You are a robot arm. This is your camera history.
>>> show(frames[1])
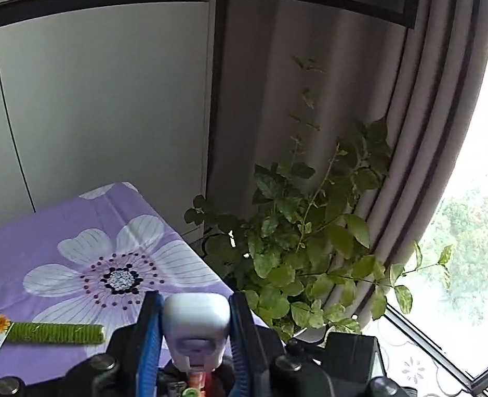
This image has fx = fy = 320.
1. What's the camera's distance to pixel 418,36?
19.4 inches
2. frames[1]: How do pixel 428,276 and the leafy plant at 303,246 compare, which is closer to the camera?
the leafy plant at 303,246
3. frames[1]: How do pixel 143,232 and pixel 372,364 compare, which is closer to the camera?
pixel 372,364
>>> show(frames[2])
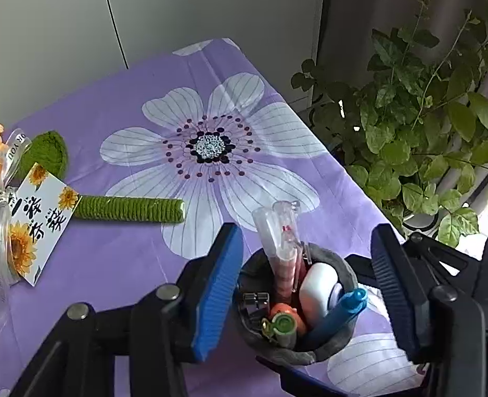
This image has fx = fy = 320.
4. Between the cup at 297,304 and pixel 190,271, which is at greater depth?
the cup at 297,304
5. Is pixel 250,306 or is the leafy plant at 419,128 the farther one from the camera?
the leafy plant at 419,128
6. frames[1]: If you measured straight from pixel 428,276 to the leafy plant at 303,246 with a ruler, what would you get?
21.7 inches
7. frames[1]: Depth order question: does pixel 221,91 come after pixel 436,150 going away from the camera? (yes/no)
yes
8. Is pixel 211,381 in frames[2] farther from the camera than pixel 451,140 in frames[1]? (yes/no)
no
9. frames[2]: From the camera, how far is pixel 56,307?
10.7 inches
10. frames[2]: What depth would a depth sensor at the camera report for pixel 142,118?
15.4 inches
